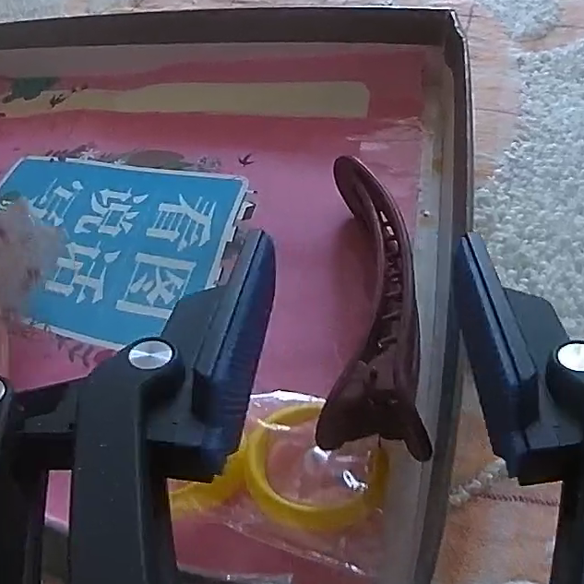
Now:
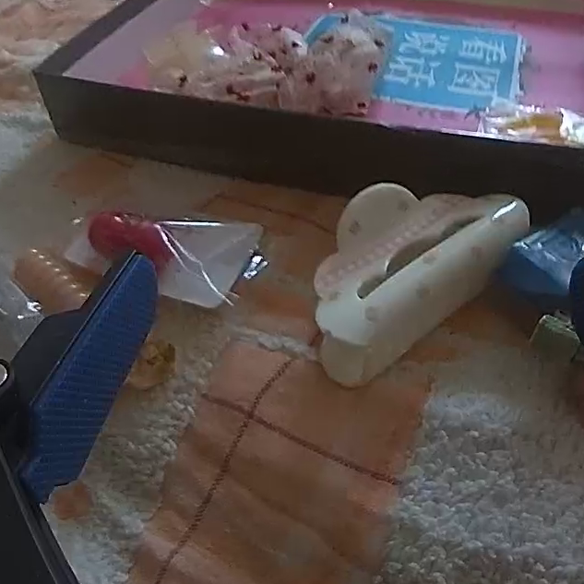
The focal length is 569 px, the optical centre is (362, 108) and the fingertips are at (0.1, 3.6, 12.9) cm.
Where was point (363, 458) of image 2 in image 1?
out of view
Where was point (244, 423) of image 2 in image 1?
out of view
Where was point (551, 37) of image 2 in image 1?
[289, 177]
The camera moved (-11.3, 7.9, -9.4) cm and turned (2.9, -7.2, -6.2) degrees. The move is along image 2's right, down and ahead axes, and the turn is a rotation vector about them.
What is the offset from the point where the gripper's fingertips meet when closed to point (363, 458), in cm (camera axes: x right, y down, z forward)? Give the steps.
Match in image 1: out of view, so can't triangulate
Depth by eye ~ 12.7 cm
Right of the camera ~ 0.1 cm
Down from the camera ~ 9.1 cm
Offset = (right, down, depth) - fingertips = (0.1, 9.1, 12.7) - (0.1, 3.6, 12.9) = (0.0, 5.5, -0.2) cm
Is that point where the fingertips would close? no
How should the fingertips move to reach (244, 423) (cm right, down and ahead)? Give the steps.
Match in image 1: out of view, so can't triangulate
Depth by eye ~ 13.8 cm
Right of the camera ~ -3.3 cm
Down from the camera ~ 8.7 cm
Offset = (right, down, depth) - fingertips = (-3.3, 8.7, 13.8) - (0.1, 3.6, 12.9) = (-3.4, 5.1, 0.9) cm
Is that point where the fingertips would close? no
